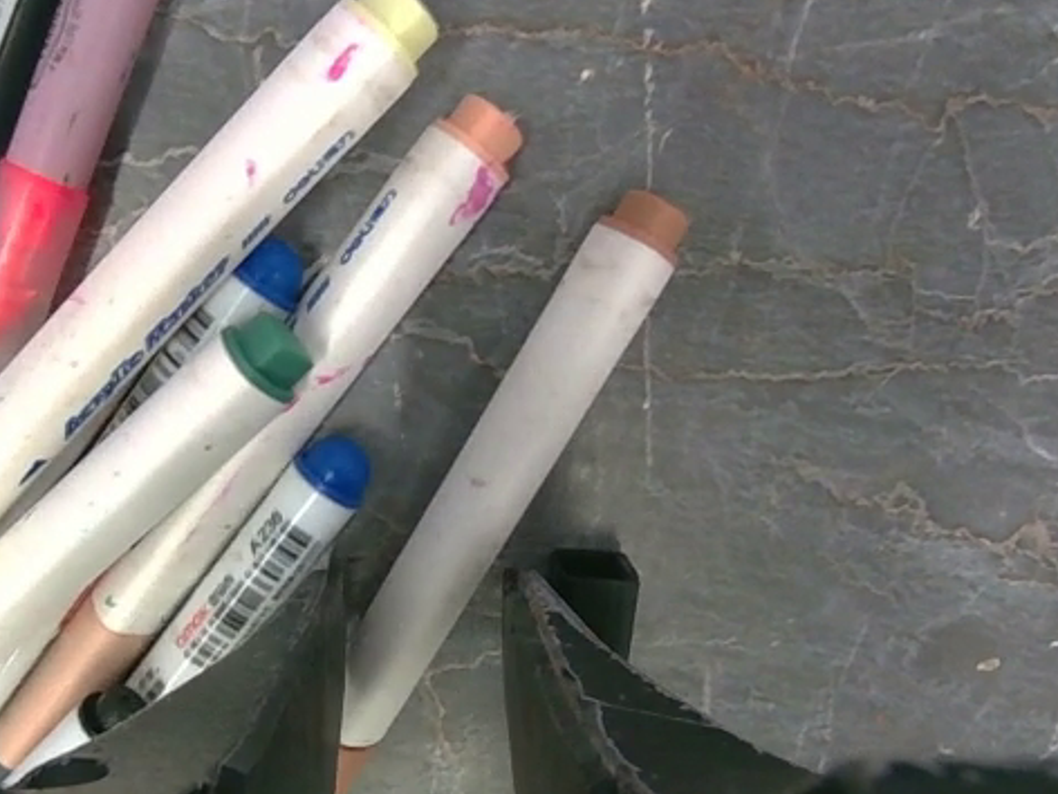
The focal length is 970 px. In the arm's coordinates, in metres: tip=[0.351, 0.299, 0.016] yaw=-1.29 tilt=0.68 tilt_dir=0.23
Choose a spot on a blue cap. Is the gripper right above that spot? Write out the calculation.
Blue cap: at (335, 465)
Where the gripper would land: (421, 589)
Error right in the picture ≈ -0.013 m
Error up in the picture ≈ 0.021 m
Picture right, in the arm's axes = (cos(yaw), sin(yaw)) = (cos(-1.29), sin(-1.29)) = (0.277, -0.961)
Picture up, in the arm's axes = (-sin(yaw), cos(yaw)) = (0.961, 0.277)
Move = error right · picture right + error up · picture up = -0.013 · (0.277, -0.961) + 0.021 · (0.961, 0.277) = (0.017, 0.018) m
New position = tip + move = (0.351, 0.299) + (0.017, 0.018) = (0.368, 0.317) m
Distance to move = √(0.017² + 0.018²) = 0.025 m
Lined up (within 0.02 m)? 0.025 ≥ 0.02, so no
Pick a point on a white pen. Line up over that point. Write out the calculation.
White pen: at (341, 79)
Where the gripper would land: (421, 589)
Error right in the picture ≈ -0.010 m
Error up in the picture ≈ 0.070 m
Picture right, in the arm's axes = (cos(yaw), sin(yaw)) = (cos(-1.29), sin(-1.29)) = (0.277, -0.961)
Picture up, in the arm's axes = (-sin(yaw), cos(yaw)) = (0.961, 0.277)
Move = error right · picture right + error up · picture up = -0.010 · (0.277, -0.961) + 0.070 · (0.961, 0.277) = (0.065, 0.029) m
New position = tip + move = (0.351, 0.299) + (0.065, 0.029) = (0.416, 0.328) m
Distance to move = √(0.065² + 0.029²) = 0.071 m
Lined up before the move (within 0.02 m)? 0.071 ≥ 0.02, so no
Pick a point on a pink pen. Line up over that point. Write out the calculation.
Pink pen: at (84, 61)
Where the gripper would land: (421, 589)
Error right in the picture ≈ -0.045 m
Error up in the picture ≈ 0.075 m
Picture right, in the arm's axes = (cos(yaw), sin(yaw)) = (cos(-1.29), sin(-1.29)) = (0.277, -0.961)
Picture up, in the arm's axes = (-sin(yaw), cos(yaw)) = (0.961, 0.277)
Move = error right · picture right + error up · picture up = -0.045 · (0.277, -0.961) + 0.075 · (0.961, 0.277) = (0.060, 0.064) m
New position = tip + move = (0.351, 0.299) + (0.060, 0.064) = (0.411, 0.363) m
Distance to move = √(0.060² + 0.064²) = 0.088 m
Lined up before the move (within 0.02 m)? 0.088 ≥ 0.02, so no
